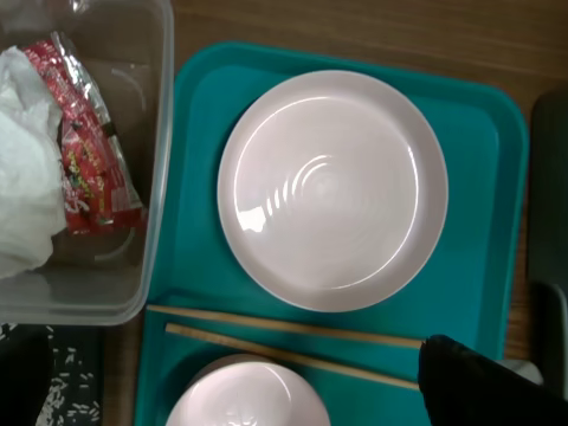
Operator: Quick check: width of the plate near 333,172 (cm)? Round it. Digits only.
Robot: 19
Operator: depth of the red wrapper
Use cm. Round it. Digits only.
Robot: 28
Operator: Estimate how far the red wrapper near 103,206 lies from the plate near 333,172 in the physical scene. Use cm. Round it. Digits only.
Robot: 18
